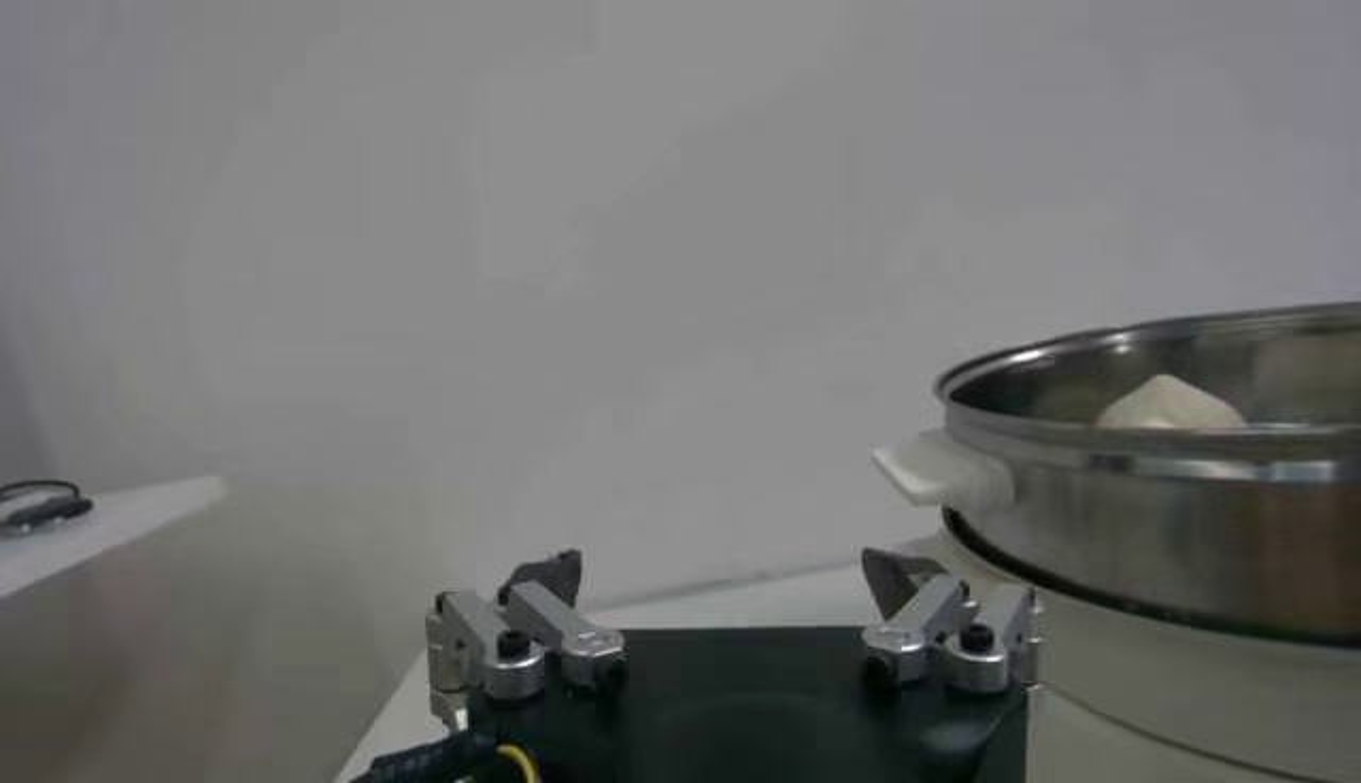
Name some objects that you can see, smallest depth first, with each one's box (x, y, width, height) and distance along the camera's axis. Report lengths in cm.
stainless steel steamer pot: [876, 304, 485, 341], 22.8 cm
white electric cooker base: [906, 530, 455, 253], 27.9 cm
black cable: [0, 479, 94, 57], 50.6 cm

